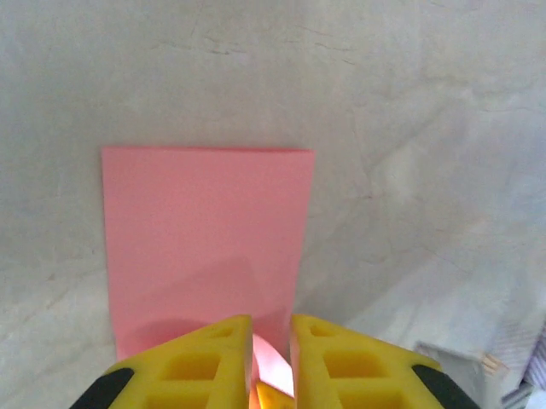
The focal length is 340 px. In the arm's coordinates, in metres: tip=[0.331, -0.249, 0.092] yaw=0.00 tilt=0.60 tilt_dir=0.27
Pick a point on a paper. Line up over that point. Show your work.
Paper: pixel (206, 223)
Where the gripper would land: (179, 243)
Error right in the picture ≈ 0.013 m
Error up in the picture ≈ 0.007 m
Picture right, in the arm's axes = (cos(yaw), sin(yaw)) = (cos(0.00), sin(0.00)) = (1.000, 0.000)
Picture up, in the arm's axes = (-sin(yaw), cos(yaw)) = (0.000, 1.000)
Move = error right × picture right + error up × picture up = 0.013 × (1.000, 0.000) + 0.007 × (0.000, 1.000) = (0.013, 0.007) m
Goal = tip + move = (0.331, -0.249) + (0.013, 0.007) = (0.344, -0.242) m
Distance to move = √(0.013² + 0.007²) = 0.015 m
Lined up already (within 0.02 m)? 0.015 < 0.02, so yes
